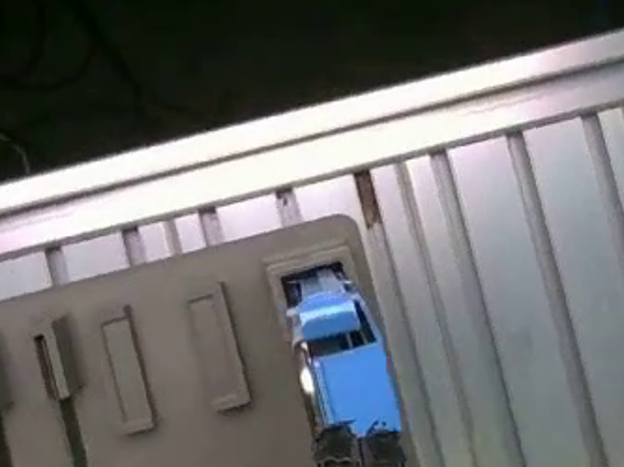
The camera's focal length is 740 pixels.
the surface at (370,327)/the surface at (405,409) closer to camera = surface at (370,327)
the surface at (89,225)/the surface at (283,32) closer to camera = surface at (89,225)
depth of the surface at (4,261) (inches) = 14.5
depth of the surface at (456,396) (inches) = 14.9
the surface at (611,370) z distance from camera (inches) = 15.0
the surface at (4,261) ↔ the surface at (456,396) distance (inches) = 9.3
